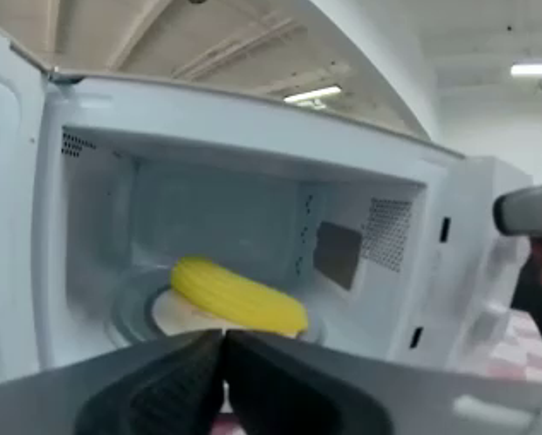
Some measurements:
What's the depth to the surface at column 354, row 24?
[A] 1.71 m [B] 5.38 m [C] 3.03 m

[A] 1.71 m

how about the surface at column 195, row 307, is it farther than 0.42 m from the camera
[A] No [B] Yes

[A] No

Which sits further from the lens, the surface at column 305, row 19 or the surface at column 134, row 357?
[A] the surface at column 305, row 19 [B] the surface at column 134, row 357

[A] the surface at column 305, row 19

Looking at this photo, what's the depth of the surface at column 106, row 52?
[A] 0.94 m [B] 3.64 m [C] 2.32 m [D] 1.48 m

[B] 3.64 m

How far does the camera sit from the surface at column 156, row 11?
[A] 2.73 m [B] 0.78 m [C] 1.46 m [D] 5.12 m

[A] 2.73 m

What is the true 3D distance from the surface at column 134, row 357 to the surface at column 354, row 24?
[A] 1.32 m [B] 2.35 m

[B] 2.35 m

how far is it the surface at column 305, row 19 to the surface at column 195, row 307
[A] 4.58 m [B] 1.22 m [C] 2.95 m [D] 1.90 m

[D] 1.90 m

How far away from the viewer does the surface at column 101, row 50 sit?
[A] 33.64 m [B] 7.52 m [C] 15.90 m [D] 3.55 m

[D] 3.55 m

